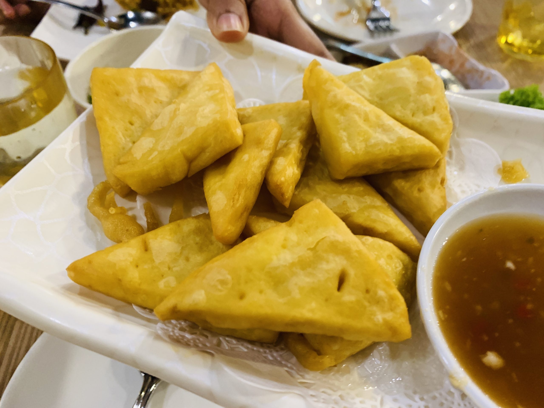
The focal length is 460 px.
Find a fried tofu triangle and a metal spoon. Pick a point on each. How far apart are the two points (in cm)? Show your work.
Fried tofu triangle: at (296, 285), depth: about 14.1 cm
Metal spoon: at (372, 57), depth: about 27.9 cm
Offset across the image: about 12.7 cm
Depth offset = 27.9 - 14.1 = 13.8 cm
Distance = sqrt(offset across the image^2 + depth offset^2) = sqrt(12.7^2 + 13.8^2) = 18.8 cm
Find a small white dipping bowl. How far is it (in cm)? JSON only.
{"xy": [108, 57], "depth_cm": 26.3}
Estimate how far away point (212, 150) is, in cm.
16.7
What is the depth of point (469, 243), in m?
0.168
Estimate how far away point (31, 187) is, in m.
0.176
